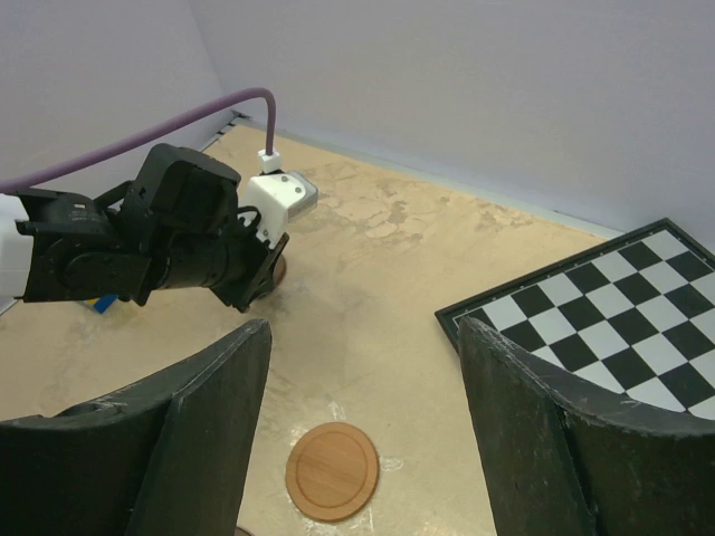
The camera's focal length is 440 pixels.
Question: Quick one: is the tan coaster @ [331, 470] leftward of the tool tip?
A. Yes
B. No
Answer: A.

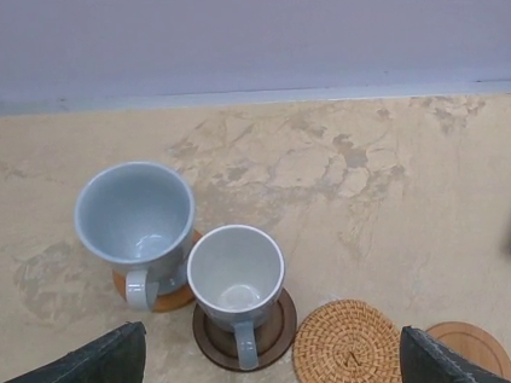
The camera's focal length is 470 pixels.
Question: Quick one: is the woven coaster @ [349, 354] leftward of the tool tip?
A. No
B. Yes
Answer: A.

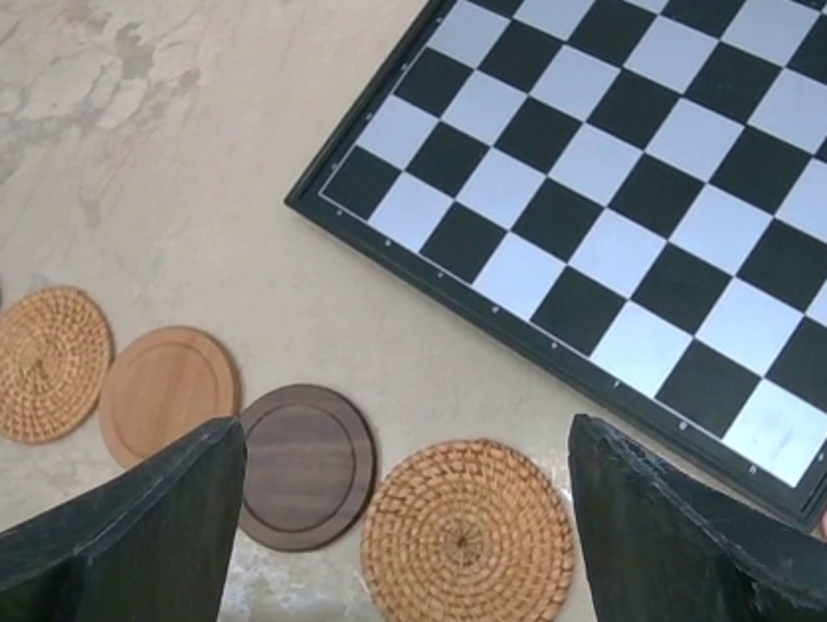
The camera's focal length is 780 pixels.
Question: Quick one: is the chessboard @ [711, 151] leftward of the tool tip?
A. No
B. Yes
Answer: A.

